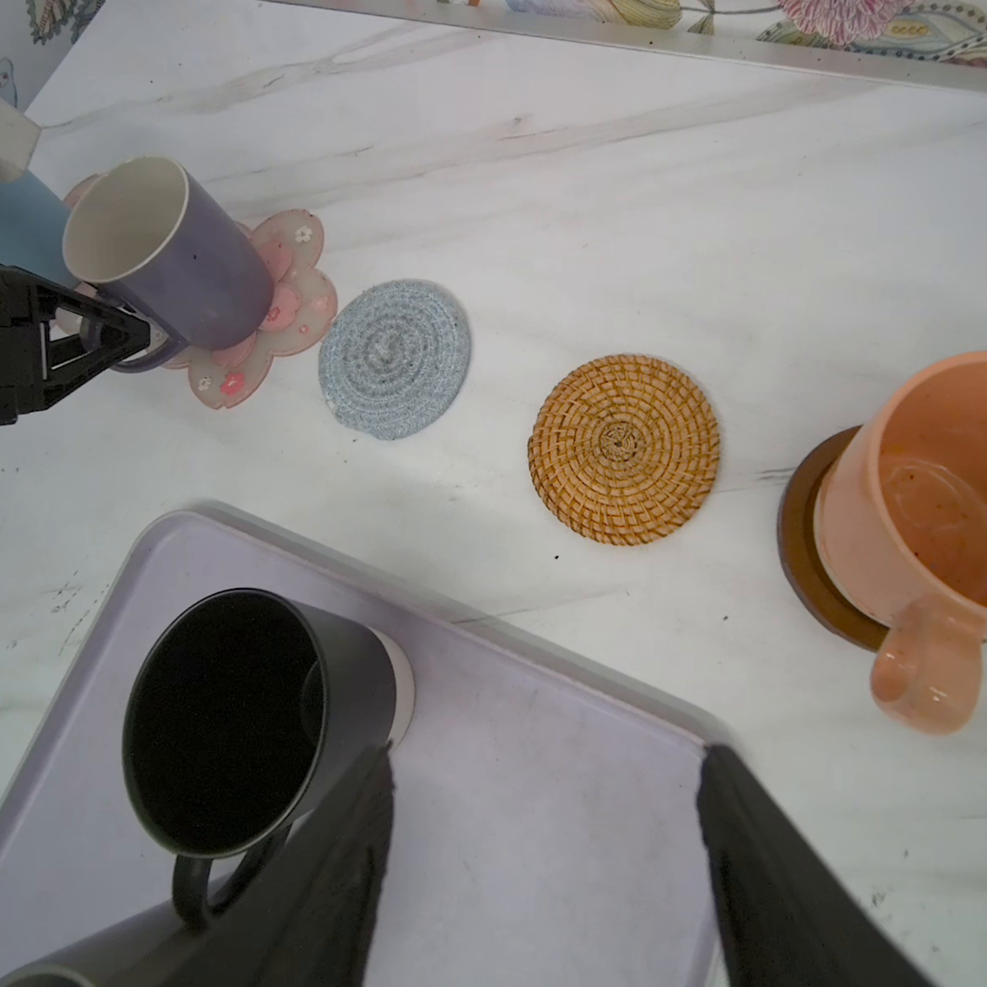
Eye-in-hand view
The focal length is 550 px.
* **the dark brown coaster at (817,590) lateral offset relative to the gripper:** 13.2 centimetres right
* **the purple-grey cup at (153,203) left/right of gripper:** Left
* **distance, fingertips to the black mug:** 23.3 centimetres
* **the purple-grey cup up/down from approach axis (gripper frame):** 7.3 centimetres up
* **TCP to the dark brown coaster at (817,590) along tool axis:** 15.6 centimetres
